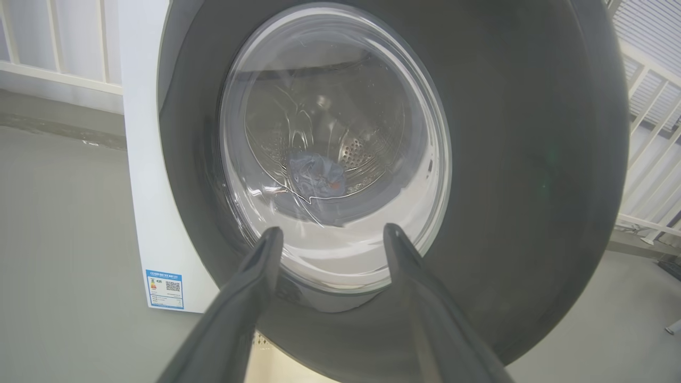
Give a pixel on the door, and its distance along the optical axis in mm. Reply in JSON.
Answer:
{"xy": [532, 159], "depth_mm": 157}

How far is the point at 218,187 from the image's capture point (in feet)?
1.295

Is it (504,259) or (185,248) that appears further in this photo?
(185,248)

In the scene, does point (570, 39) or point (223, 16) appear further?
point (223, 16)

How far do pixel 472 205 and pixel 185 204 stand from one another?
39.1cm

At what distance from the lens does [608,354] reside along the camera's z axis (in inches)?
32.72

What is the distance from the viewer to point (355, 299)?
0.301m

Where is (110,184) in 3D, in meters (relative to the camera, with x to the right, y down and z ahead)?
(-0.820, -0.076, 0.887)

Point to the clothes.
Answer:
(316, 175)

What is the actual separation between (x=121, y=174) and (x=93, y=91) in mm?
510

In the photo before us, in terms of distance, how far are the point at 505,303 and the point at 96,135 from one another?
149.5 cm

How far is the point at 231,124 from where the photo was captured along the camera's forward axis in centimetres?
37.6

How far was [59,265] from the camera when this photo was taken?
58.1 centimetres

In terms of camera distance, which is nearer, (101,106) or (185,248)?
(185,248)

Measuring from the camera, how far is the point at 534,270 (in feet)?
0.548

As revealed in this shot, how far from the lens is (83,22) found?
0.919 metres

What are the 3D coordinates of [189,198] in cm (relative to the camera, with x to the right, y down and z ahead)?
(-23.2, -1.0, 39.0)

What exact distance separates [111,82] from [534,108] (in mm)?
1472

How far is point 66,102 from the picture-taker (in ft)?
3.683
